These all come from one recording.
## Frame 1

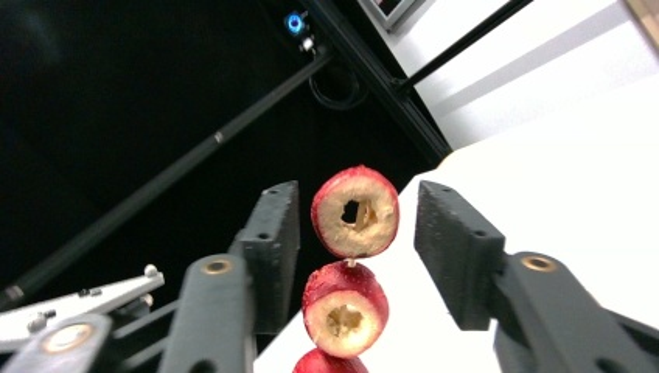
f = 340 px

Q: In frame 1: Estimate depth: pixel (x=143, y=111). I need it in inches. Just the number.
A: 44.9
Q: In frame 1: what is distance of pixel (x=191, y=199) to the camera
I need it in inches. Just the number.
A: 45.4
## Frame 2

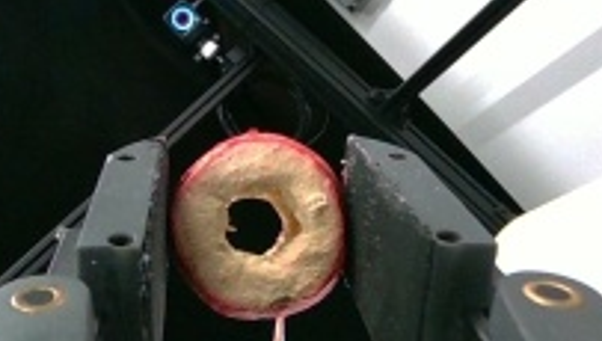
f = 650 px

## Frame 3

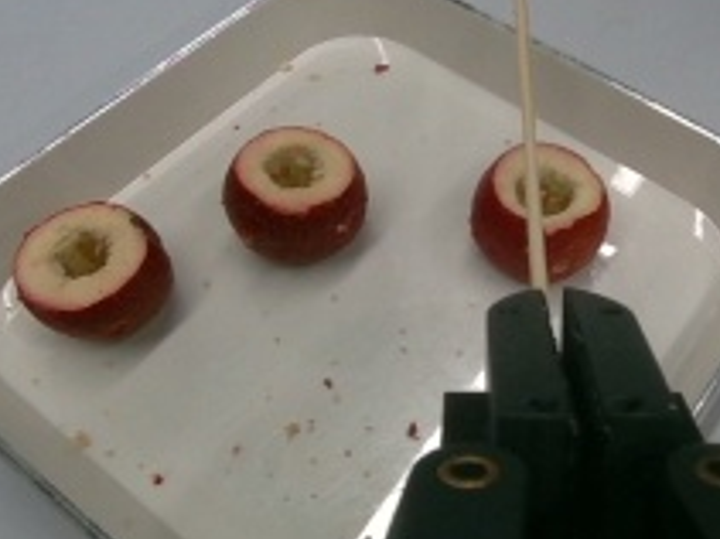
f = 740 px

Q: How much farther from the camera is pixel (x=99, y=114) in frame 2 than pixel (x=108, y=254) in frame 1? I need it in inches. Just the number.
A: 12.5
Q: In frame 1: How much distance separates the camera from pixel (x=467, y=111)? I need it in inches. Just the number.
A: 65.3
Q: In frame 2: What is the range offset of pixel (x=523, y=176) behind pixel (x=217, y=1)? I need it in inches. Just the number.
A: 14.7
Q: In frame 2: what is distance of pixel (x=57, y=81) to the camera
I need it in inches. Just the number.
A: 52.0
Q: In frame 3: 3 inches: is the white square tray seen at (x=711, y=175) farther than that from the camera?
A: Yes.
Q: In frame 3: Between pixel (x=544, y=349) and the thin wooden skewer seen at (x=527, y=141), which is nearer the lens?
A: pixel (x=544, y=349)
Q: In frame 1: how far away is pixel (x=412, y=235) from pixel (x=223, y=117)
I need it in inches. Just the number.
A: 39.5
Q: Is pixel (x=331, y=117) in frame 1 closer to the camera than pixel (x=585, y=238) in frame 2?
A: No.
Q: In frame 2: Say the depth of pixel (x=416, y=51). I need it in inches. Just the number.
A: 69.2
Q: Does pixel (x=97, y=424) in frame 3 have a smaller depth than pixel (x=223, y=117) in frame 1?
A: Yes.
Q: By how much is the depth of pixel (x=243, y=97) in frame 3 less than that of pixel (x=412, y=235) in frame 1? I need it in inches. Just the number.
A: 9.2
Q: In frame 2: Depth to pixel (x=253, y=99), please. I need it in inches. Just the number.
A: 60.8
